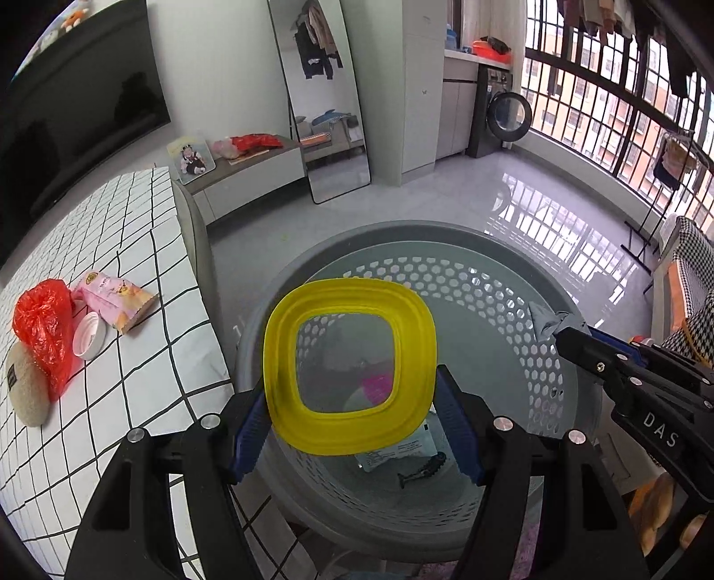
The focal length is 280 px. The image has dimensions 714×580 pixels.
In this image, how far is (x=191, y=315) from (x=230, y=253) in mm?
1262

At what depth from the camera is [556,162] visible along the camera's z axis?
183.8cm

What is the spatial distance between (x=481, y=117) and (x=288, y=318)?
2.28 m

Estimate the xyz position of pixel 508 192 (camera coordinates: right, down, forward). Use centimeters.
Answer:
(105.9, -74.8, 160.8)

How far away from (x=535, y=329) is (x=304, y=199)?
157.9 cm

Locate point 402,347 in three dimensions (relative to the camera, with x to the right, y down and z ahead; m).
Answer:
(0.020, 0.022, 0.120)

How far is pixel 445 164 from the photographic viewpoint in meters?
1.82

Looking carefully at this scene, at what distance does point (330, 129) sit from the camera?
1307 millimetres

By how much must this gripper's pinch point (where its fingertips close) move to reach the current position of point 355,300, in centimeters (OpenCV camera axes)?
(0.0, -3.4, -1.8)

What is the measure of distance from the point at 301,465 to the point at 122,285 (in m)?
0.18

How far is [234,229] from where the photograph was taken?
4.553ft

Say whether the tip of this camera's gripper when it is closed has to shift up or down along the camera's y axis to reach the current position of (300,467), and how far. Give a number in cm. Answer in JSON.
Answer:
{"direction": "down", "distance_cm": 6.9}

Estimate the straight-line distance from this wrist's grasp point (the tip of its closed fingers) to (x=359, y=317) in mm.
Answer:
171

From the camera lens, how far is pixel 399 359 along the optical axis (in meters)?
0.12

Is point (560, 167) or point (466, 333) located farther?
point (560, 167)

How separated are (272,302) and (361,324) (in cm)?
13.9

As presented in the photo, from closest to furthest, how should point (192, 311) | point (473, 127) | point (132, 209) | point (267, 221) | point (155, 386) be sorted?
point (155, 386) < point (192, 311) < point (132, 209) < point (267, 221) < point (473, 127)

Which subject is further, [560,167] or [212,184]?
[560,167]

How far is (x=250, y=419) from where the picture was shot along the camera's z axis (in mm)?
79

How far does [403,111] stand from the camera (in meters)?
1.21

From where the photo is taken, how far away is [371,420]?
0.12m

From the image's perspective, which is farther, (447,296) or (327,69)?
(327,69)

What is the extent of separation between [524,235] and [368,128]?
111.7cm

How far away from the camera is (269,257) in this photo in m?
1.24

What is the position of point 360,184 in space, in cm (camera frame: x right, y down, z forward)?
(1.7, -70.7, 159.6)

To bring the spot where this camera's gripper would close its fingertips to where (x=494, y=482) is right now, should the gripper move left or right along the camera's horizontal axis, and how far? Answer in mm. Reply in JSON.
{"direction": "right", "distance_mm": 34}

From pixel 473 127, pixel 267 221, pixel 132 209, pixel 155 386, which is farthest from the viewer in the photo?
pixel 473 127
